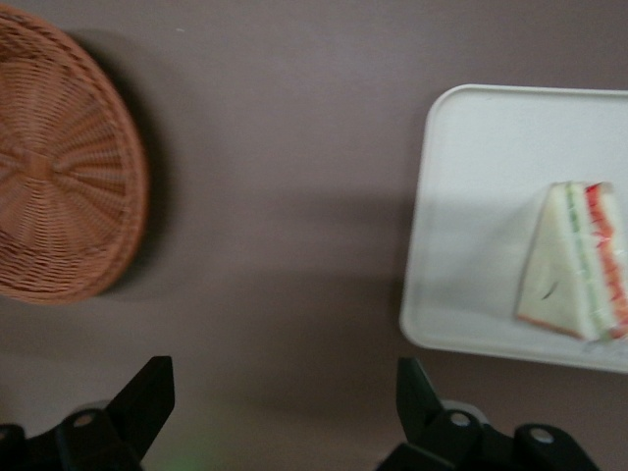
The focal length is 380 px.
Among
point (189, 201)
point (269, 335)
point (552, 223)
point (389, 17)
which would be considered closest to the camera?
point (389, 17)

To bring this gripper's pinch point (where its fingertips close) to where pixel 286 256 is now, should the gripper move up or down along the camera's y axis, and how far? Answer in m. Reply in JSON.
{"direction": "up", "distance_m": 0.035}

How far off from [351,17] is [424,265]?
24.5 centimetres

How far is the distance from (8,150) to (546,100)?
1.791 ft

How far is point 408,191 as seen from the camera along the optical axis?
1.227 ft

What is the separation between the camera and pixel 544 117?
1.101 feet

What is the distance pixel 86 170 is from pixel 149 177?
0.066 m

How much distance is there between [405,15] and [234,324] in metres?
0.364

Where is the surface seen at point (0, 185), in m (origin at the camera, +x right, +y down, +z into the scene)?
(-0.359, -0.062, 0.430)

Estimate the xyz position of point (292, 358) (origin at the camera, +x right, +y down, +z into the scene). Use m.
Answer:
(-0.028, 0.140, 0.450)

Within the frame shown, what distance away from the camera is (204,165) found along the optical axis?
1.304ft

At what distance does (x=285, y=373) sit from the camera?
45.8 centimetres

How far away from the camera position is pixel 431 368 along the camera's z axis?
0.425 meters

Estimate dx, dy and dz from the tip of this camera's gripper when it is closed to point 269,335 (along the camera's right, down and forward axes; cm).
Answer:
(-4.3, 5.8, 28.2)

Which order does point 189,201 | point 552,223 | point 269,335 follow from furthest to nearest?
point 269,335 → point 189,201 → point 552,223

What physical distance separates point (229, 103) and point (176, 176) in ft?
0.318

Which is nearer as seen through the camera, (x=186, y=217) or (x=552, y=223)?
(x=552, y=223)

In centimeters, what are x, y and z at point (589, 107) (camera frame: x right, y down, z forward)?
(23.6, -11.6, 32.8)

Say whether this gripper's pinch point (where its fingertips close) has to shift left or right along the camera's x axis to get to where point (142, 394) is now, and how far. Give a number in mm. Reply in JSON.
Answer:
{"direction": "left", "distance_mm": 43}

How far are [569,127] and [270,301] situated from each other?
33.9cm

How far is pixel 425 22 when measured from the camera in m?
0.330

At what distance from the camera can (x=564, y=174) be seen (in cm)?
34.6

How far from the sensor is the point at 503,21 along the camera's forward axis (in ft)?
1.054

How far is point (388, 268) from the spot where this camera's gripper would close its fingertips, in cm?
25.3

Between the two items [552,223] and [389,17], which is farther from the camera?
[552,223]

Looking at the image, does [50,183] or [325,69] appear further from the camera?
[50,183]

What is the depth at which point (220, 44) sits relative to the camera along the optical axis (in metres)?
0.361
